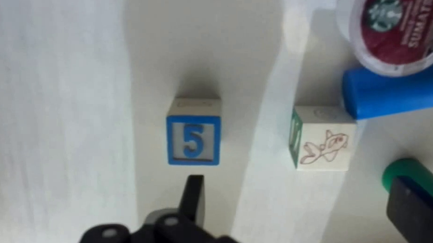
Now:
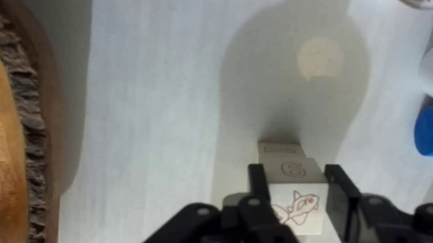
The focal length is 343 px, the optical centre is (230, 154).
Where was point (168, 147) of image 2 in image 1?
[82, 108]
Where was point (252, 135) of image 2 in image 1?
[168, 90]
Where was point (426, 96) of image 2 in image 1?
[343, 39]
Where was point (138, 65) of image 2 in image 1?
[32, 18]
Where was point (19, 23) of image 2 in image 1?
out of view
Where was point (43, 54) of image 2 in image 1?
out of view
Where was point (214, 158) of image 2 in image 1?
[132, 118]
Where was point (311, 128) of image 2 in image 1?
[229, 80]
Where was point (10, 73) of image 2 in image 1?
out of view
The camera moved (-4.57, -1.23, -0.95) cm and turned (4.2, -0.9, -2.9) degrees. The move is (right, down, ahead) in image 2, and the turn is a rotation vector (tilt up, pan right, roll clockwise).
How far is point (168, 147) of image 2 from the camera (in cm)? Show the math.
Same point in image 1: (82, 108)
Lens distortion: small
Without the rotation = (82, 108) rotated by (-4.2, 0.9, 2.9) degrees = (91, 126)
Shift in x = 91 − 168 = -77 px
Pixels from centre = 91 − 230 = -139 px
Depth = (focal length × move right − pixels from centre × move ahead) / shift = (343 × (-4.57) − (-139) × (-0.95)) / (-77) = (-1567.51 − 132.05) / (-77) = -1699.56 / (-77) = 22.1 cm
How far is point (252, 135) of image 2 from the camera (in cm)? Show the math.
Same point in image 1: (168, 90)
Lens distortion: small
Without the rotation = (168, 90) rotated by (-4.2, 0.9, 2.9) degrees = (177, 113)
Shift in x = 177 − 252 = -75 px
Pixels from centre = 177 − 230 = -53 px
Depth = (focal length × move right − pixels from centre × move ahead) / shift = (343 × (-4.57) − (-53) × (-0.95)) / (-75) = (-1567.51 − 50.35) / (-75) = -1617.86 / (-75) = 21.6 cm
